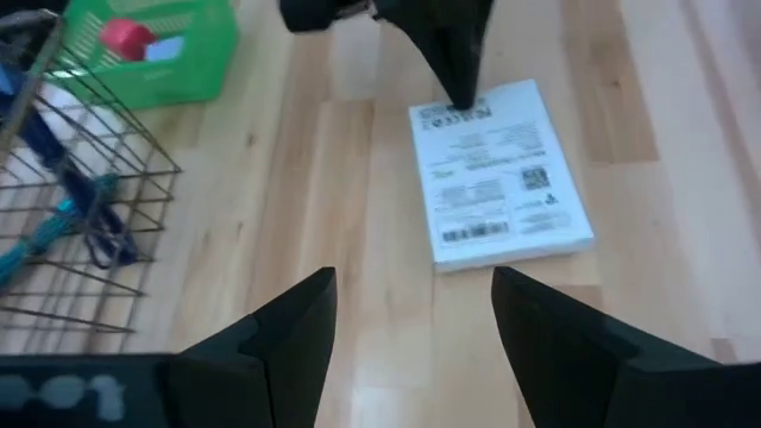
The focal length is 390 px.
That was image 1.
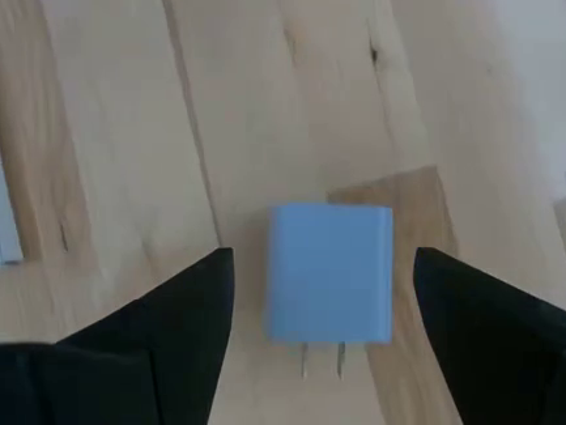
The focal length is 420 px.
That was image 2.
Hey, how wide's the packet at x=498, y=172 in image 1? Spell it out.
Ninety millimetres
